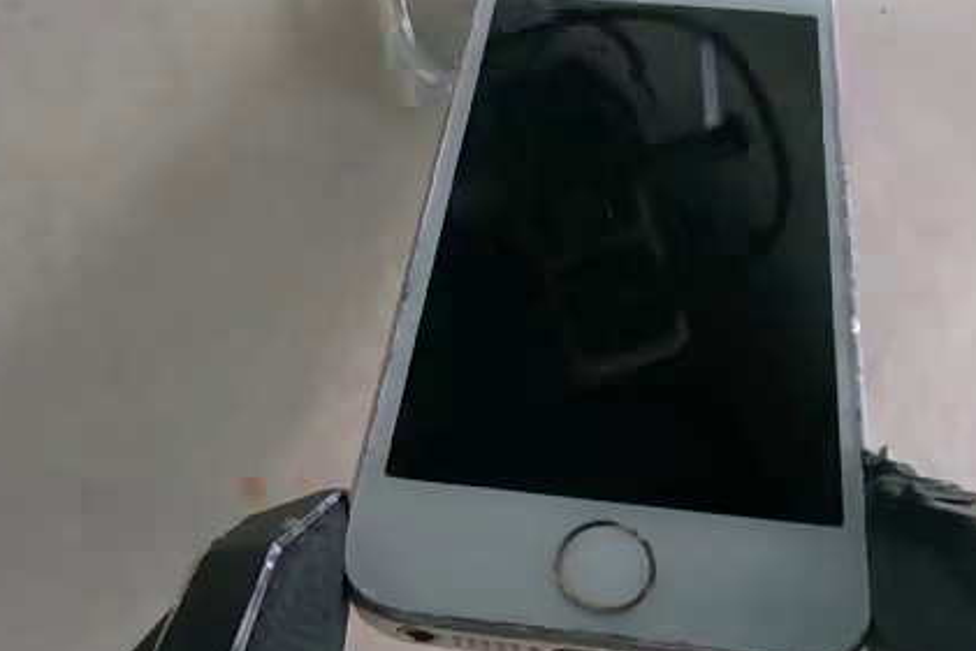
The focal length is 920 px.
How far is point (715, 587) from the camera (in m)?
0.091
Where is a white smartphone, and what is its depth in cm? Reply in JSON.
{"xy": [610, 473], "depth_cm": 9.7}
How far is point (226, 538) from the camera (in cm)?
8.1
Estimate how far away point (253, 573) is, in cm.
7.4
